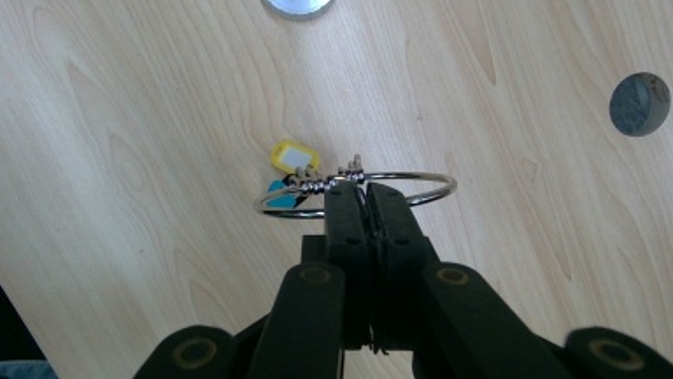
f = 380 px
the small grey disc near column 640, row 104 how wide
[mm] Just the number.
Answer: 49
What is the direct line distance between the small grey disc near column 640, row 104 and the yellow tag near column 295, row 157 in mm? Just the number.
Answer: 283
